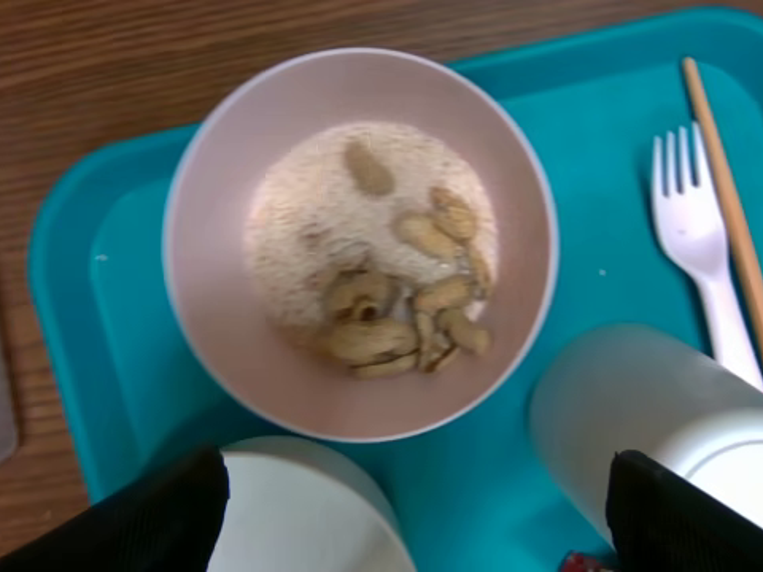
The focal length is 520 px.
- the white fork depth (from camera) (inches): 8
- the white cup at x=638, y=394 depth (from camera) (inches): 6
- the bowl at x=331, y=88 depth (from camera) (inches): 6
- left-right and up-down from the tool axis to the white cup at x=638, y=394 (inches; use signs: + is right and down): [3, 1]
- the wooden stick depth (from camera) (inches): 8
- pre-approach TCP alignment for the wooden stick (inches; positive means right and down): [5, 0]
